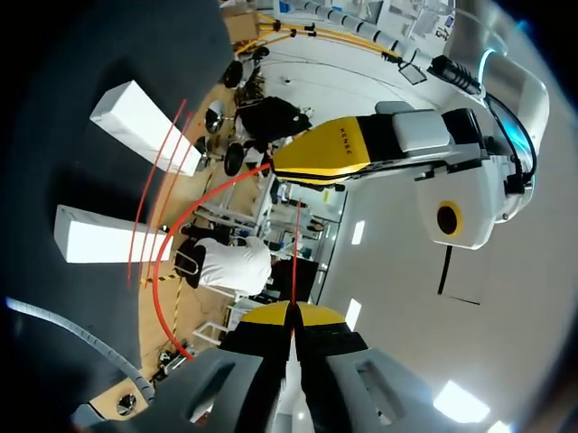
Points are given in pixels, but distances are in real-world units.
**Question:** how far apart the spot at (352, 196) and the spot at (340, 238)
**Answer:** ~1.44 meters

**Question:** what is distance of the spot at (424, 98) to the camera
**Answer:** ~1.72 meters

**Question:** I'd like the distance from the camera to the spot at (340, 238).
**Answer:** ~5.98 meters

